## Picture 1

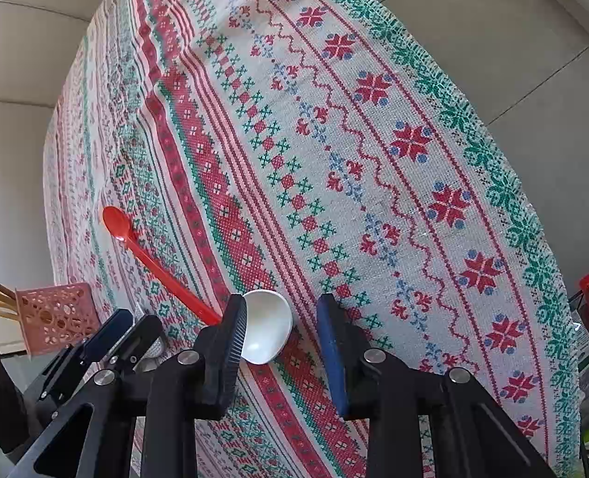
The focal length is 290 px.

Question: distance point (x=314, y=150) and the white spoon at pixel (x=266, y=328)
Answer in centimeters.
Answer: 8.6

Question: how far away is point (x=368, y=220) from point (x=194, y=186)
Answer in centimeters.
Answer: 10.4

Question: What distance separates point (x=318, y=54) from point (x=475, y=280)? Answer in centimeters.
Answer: 12.0

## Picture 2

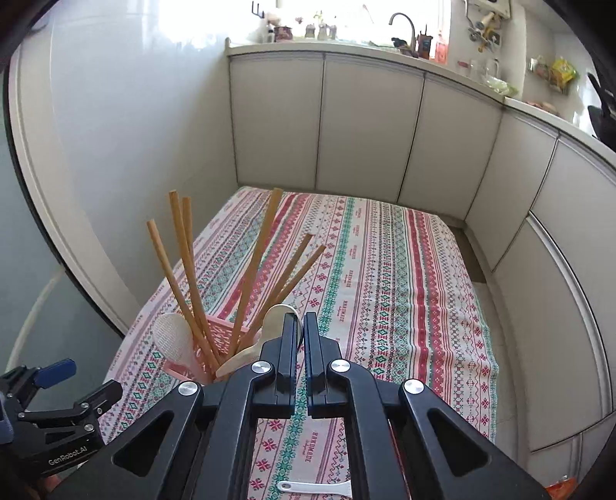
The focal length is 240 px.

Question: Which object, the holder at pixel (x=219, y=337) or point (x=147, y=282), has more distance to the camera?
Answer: point (x=147, y=282)

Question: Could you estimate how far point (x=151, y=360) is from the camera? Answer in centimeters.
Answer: 27.3

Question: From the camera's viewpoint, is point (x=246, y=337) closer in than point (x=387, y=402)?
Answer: No.

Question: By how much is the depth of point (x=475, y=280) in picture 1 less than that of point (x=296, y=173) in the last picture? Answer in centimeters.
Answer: 95.9

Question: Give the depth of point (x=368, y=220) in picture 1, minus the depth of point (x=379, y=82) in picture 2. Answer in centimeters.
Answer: -56.8

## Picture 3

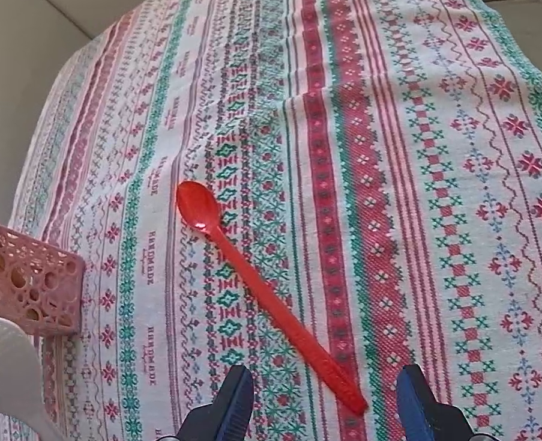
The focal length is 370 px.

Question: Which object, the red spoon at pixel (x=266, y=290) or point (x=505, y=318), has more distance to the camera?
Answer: red spoon at pixel (x=266, y=290)

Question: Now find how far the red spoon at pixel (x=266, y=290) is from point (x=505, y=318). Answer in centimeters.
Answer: 13.1

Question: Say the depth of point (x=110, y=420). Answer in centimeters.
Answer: 23.3

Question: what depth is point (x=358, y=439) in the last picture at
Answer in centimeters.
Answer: 16.0

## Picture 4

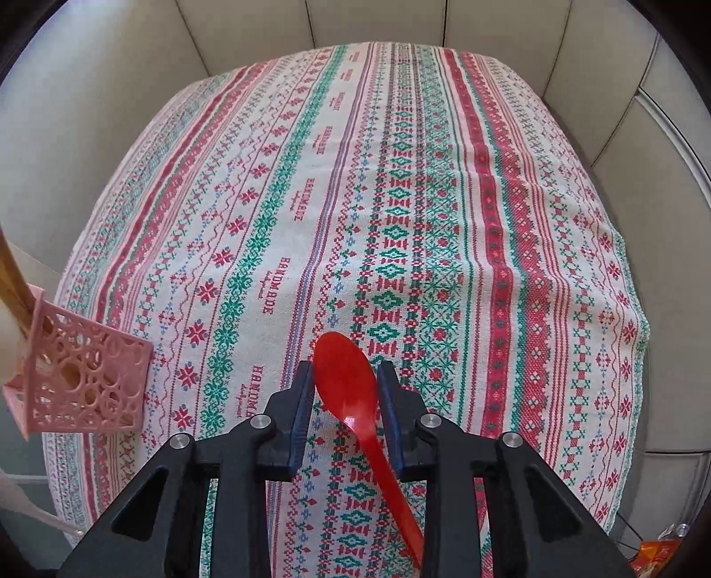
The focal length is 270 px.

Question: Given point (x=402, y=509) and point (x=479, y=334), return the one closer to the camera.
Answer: point (x=402, y=509)

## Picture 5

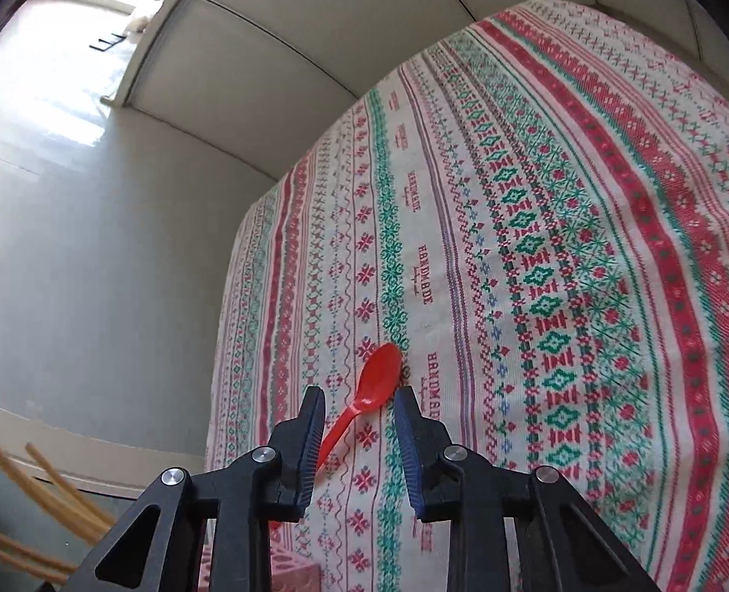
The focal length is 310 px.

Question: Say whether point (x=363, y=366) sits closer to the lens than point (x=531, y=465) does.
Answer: No.

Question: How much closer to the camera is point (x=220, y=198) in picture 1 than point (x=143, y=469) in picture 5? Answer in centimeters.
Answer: 15.2

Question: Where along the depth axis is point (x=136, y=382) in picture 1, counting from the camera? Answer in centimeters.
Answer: 7.1

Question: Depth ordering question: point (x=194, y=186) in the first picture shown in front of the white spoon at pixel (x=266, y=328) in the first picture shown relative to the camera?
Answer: No.

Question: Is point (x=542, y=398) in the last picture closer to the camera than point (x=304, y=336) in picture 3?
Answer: Yes.

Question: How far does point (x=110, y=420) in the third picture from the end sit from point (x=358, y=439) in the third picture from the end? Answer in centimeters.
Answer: 19.0

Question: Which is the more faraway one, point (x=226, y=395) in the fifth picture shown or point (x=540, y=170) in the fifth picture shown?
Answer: point (x=226, y=395) in the fifth picture shown

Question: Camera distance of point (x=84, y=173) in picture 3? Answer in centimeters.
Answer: 36.7

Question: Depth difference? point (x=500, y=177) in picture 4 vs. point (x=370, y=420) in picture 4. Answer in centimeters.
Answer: 6.9

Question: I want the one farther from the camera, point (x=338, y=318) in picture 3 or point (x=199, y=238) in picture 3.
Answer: point (x=199, y=238) in picture 3

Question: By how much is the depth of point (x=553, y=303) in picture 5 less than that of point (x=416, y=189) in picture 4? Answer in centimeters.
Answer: 5.4

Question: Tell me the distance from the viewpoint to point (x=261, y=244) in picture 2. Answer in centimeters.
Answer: 19.2

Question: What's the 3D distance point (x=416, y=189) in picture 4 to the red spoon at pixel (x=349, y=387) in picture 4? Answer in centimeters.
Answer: 14.5

